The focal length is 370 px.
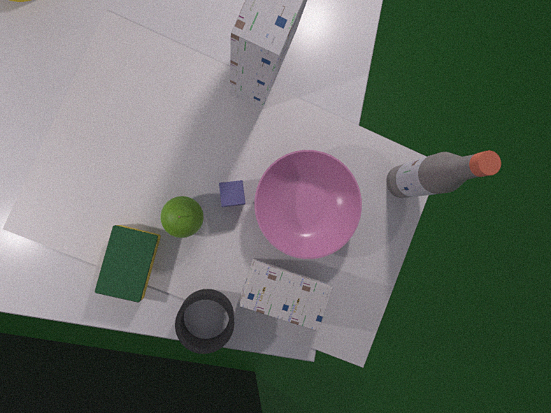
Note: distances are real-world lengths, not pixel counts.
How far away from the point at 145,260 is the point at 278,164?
263 mm

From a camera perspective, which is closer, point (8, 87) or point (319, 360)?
point (8, 87)

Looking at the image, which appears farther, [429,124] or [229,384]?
[429,124]

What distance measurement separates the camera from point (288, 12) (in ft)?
1.45

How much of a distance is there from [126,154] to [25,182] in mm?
163

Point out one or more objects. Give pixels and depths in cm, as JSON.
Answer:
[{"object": "bottle", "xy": [440, 173], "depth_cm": 52.0}, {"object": "sponge", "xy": [127, 263], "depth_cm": 58.7}, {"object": "box", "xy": [261, 45], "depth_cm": 43.7}]

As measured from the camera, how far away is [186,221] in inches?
22.50

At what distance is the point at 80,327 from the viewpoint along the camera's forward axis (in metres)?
1.28

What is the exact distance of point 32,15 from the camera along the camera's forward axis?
613 millimetres

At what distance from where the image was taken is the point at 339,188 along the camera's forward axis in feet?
2.12

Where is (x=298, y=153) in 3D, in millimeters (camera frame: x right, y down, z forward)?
(39, -88, 613)

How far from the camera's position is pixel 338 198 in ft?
2.14

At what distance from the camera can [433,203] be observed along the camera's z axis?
1.46 m

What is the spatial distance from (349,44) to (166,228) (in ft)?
1.52

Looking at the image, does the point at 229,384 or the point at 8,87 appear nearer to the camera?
the point at 8,87

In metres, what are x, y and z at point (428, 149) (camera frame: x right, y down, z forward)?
(0.605, -0.224, 1.468)

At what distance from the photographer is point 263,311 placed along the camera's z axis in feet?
1.90

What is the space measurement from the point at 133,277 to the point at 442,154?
50.3 centimetres
